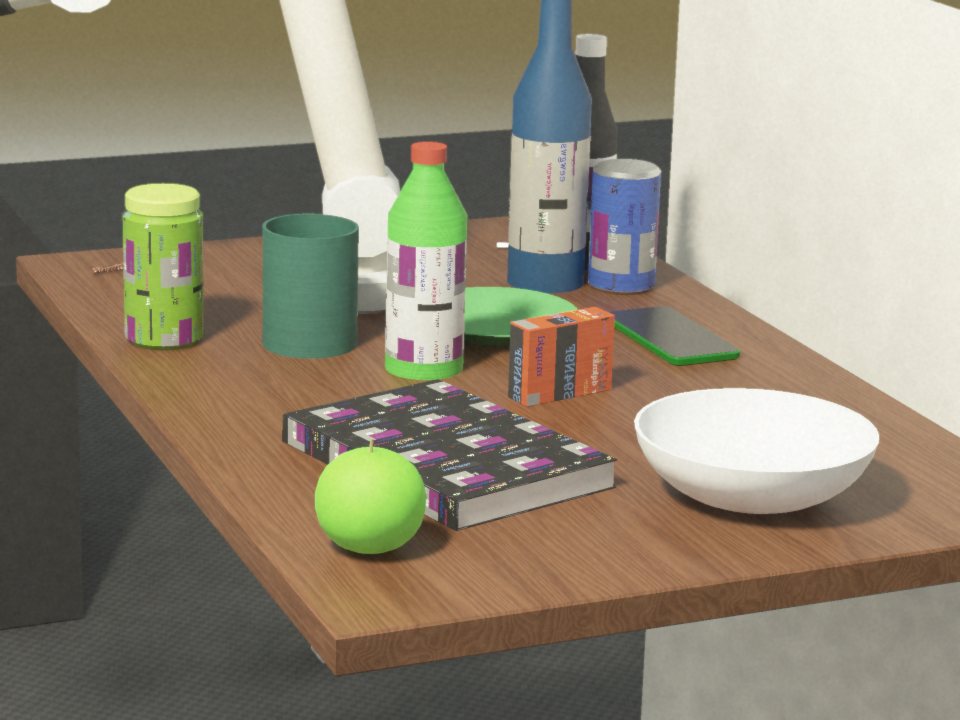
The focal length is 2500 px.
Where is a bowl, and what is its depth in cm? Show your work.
Pixel: (755, 444)
Endpoints: (640, 446), (873, 456)
Apparent size = √((873 − 640)² + (456 − 446)²) = 233 px
Real size ≈ 17.5 cm
Distance = focal length × real size / apparent size = 2500 × 17.5 / 233 = 187.8 cm
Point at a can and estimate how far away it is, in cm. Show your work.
Pixel: (624, 226)
Endpoints: (621, 294), (627, 159)
Apparent size = √((627 − 621)² + (294 − 159)²) = 135 px
Real size ≈ 13.1 cm
Distance = focal length × real size / apparent size = 2500 × 13.1 / 135 = 242.6 cm
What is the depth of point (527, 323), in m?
2.114
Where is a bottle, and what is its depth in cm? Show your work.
Pixel: (426, 272)
Endpoints: (424, 379), (428, 142)
Apparent size = √((428 − 424)² + (379 − 142)²) = 237 px
Real size ≈ 20.6 cm
Distance = focal length × real size / apparent size = 2500 × 20.6 / 237 = 217.3 cm
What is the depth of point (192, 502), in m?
4.370
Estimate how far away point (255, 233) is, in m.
6.029
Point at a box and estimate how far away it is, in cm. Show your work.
Pixel: (560, 356)
Endpoints: (509, 366), (612, 347)
Apparent size = √((612 − 509)² + (366 − 347)²) = 105 px
Real size ≈ 9.5 cm
Distance = focal length × real size / apparent size = 2500 × 9.5 / 105 = 226.2 cm
